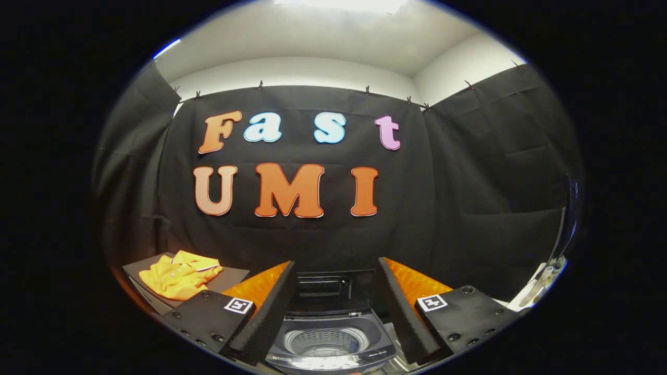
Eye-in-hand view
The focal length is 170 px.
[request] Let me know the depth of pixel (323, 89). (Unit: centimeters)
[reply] 111.8 cm
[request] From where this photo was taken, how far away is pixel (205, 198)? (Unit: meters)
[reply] 0.810 m
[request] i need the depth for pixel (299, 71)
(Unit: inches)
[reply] 46.8 in
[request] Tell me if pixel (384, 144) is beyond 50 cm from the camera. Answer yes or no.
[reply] yes
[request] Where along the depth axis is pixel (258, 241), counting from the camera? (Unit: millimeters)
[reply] 869 mm
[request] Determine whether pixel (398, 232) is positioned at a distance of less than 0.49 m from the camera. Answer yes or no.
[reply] no
